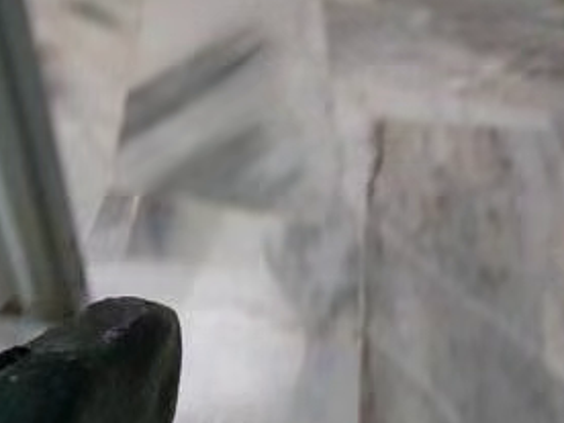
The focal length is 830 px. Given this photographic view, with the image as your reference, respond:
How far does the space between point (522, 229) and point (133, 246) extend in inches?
21.09

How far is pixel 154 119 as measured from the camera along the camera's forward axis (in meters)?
1.27

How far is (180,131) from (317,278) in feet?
1.09

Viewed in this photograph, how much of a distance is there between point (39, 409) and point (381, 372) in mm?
935

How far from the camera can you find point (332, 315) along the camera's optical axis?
40.65 inches

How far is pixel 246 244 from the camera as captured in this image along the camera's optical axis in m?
1.11

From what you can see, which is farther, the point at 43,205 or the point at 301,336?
the point at 301,336

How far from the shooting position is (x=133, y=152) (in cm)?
121.8

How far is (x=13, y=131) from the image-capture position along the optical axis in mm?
557

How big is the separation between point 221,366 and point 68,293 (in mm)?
327

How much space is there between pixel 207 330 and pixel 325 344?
0.14m

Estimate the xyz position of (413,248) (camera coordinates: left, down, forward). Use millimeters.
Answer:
(-180, 51, 1123)

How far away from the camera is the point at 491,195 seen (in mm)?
1211

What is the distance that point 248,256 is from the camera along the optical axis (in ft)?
3.59

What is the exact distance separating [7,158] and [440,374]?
598 millimetres

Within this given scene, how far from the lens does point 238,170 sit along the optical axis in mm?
1206

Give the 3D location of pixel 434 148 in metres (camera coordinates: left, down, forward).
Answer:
(-0.235, -0.097, 1.275)

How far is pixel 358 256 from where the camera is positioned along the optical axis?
1.11 meters

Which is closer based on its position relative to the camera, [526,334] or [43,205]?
[43,205]

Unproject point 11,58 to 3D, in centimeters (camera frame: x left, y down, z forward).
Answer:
(15.9, -9.0, 52.8)

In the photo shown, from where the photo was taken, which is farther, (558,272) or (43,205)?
(558,272)
